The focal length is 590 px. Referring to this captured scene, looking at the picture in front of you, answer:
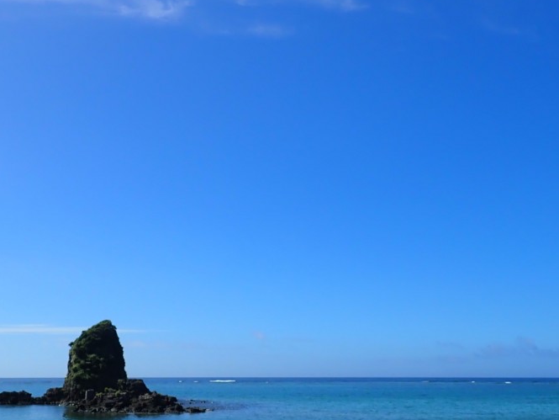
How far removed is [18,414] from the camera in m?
78.6

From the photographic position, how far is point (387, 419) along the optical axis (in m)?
63.9

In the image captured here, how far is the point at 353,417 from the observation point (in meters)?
67.5

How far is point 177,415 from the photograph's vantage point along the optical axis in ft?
244

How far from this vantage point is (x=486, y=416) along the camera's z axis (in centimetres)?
6819

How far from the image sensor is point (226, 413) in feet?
252

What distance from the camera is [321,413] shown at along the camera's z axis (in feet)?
249

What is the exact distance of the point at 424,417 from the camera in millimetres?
67459
